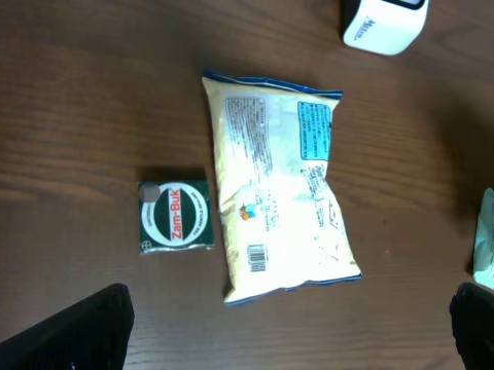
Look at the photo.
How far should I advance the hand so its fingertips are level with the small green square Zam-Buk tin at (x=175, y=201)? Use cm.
18.7
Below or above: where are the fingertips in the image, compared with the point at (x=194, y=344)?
above
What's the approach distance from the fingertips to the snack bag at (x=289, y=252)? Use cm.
17.7
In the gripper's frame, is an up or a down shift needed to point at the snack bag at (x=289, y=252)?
down
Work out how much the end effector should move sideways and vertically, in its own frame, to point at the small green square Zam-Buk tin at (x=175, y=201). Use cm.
10.0 left, 7.0 down
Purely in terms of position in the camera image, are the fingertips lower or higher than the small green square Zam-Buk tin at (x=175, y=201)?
lower
